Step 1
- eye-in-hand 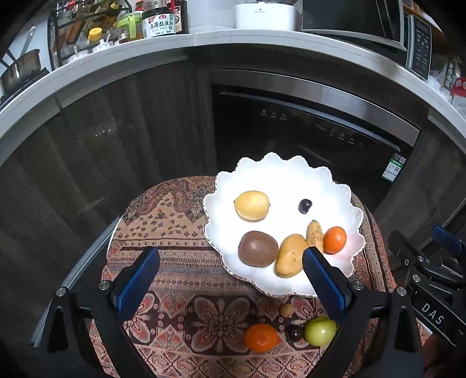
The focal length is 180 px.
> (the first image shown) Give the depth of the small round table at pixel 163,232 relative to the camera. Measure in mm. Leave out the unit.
326
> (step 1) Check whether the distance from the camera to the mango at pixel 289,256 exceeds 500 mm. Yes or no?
no
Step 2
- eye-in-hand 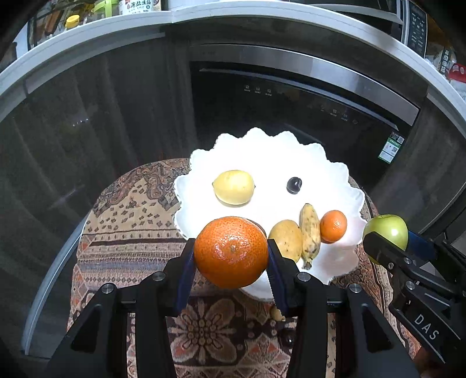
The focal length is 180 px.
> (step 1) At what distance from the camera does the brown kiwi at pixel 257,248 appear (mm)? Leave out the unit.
251
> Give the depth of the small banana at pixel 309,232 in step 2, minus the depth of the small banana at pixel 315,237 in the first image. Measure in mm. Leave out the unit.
-45
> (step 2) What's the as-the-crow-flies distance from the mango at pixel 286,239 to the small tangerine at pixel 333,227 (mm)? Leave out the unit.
74
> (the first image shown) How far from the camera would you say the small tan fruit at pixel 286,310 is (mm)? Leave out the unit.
215
